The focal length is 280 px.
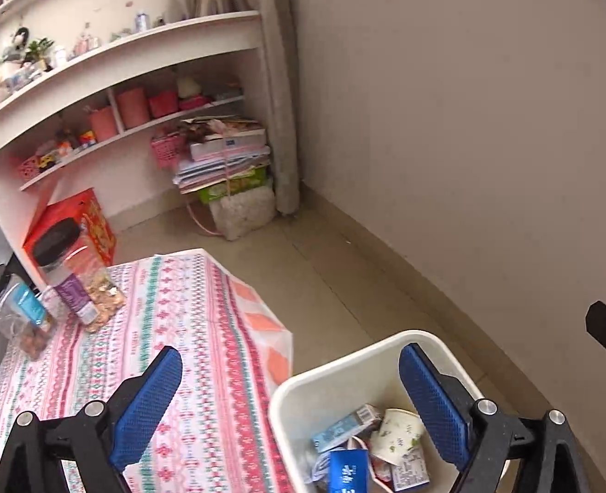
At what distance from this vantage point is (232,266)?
0.865 m

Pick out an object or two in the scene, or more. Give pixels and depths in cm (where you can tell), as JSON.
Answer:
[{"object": "white bin", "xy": [296, 384], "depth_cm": 28.8}, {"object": "table", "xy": [186, 381]}]

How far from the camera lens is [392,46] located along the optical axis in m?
0.468

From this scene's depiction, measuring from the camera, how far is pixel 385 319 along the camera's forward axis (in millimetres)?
658

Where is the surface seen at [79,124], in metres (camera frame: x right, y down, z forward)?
(-0.843, -0.497, 0.762)

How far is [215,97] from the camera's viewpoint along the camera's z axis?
0.923 m

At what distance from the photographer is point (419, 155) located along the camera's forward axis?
0.543 meters

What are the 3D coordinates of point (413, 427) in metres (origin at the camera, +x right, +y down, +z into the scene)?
(0.166, 0.259, 0.330)

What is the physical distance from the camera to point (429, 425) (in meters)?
0.075

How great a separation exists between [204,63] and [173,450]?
1.193 meters

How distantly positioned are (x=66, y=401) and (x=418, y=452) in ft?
1.779

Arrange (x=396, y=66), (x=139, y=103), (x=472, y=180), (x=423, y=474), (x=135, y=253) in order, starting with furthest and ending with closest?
(x=135, y=253), (x=139, y=103), (x=396, y=66), (x=472, y=180), (x=423, y=474)

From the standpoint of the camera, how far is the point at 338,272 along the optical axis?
0.806 metres

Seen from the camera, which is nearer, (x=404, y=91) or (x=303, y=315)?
(x=404, y=91)

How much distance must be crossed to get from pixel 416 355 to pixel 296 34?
969 millimetres

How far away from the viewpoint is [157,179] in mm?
1133

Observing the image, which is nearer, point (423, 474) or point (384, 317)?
point (423, 474)

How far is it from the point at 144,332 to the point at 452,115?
2.044 feet
